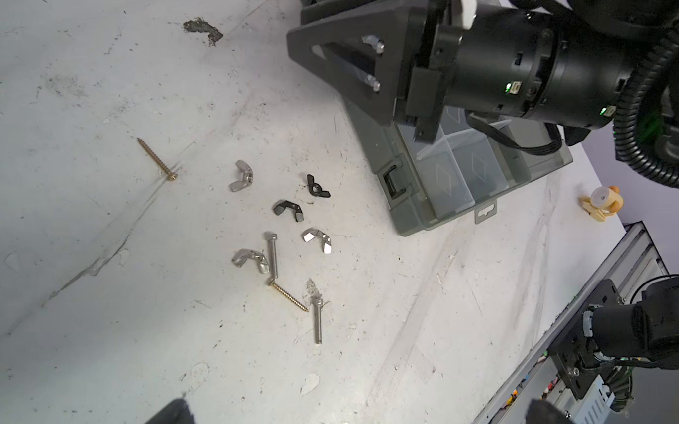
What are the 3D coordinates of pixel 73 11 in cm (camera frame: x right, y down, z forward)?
(-20.4, -14.4, 28.4)

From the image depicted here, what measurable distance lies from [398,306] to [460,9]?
238mm

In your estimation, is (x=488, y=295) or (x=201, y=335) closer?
(x=201, y=335)

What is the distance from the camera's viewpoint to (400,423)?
28.8 centimetres

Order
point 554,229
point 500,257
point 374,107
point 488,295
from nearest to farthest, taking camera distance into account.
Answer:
1. point 374,107
2. point 488,295
3. point 500,257
4. point 554,229

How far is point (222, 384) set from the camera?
0.24 m

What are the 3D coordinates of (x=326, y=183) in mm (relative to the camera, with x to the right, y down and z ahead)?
(-11, -26, 332)

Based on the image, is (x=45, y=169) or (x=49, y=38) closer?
(x=45, y=169)

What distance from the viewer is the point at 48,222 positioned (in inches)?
9.21

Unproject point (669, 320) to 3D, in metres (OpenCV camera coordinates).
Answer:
(0.362, 0.111, 0.334)

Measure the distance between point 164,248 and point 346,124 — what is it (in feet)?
0.68

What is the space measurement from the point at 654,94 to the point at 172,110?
0.33 meters

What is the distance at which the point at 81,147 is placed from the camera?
0.26m

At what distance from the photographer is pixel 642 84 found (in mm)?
158

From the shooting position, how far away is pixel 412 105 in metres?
0.19

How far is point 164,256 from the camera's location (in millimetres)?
255

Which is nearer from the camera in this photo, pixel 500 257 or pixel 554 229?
pixel 500 257

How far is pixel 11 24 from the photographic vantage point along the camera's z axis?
263 mm

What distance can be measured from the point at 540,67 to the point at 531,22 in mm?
23

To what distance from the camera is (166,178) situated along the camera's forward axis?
0.27 m

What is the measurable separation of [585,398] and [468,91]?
1.402 feet

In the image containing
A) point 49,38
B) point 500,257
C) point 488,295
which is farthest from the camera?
point 500,257

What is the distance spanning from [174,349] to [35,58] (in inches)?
8.61
